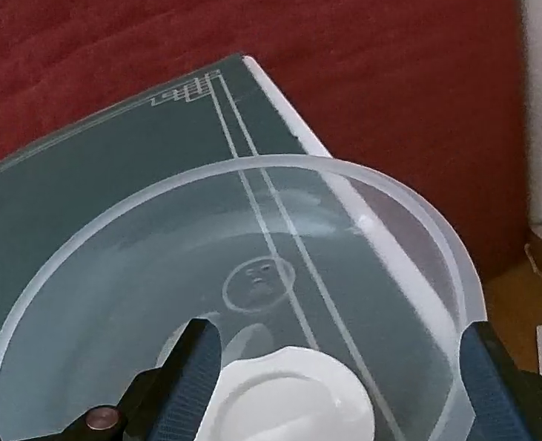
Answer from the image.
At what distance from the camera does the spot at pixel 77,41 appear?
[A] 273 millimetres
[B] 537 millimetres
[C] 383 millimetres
[B] 537 millimetres
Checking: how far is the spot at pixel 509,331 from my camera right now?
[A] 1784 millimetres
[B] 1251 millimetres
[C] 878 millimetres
[C] 878 millimetres
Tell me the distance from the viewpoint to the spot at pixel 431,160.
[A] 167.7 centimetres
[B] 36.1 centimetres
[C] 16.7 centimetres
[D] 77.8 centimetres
[D] 77.8 centimetres
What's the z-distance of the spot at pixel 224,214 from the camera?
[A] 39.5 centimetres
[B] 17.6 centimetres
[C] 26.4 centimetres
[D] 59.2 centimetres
[C] 26.4 centimetres
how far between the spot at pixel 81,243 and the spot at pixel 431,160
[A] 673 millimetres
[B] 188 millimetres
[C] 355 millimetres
[A] 673 millimetres
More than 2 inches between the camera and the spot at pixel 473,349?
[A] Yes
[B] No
[A] Yes
